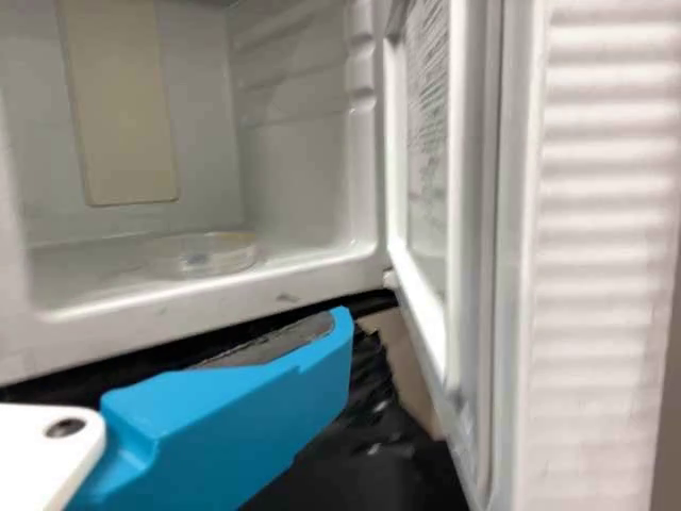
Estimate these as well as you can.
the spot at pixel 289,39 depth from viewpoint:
48.0 centimeters
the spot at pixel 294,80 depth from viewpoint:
48.6 centimeters
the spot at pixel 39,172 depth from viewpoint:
48.6 centimeters
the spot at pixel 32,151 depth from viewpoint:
47.9 centimeters
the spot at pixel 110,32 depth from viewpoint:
49.6 centimeters
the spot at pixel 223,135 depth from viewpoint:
58.6 centimeters
